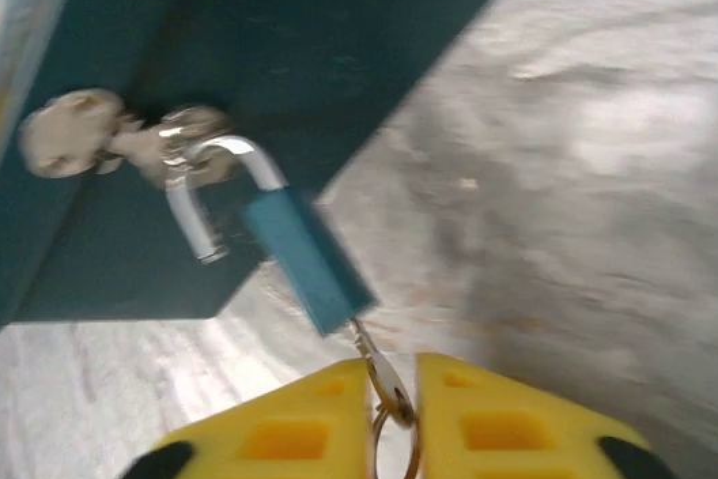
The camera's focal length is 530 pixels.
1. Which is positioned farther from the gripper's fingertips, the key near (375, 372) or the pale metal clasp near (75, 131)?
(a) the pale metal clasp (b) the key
(a)
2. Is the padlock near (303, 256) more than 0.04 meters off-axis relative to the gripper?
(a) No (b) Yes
(a)
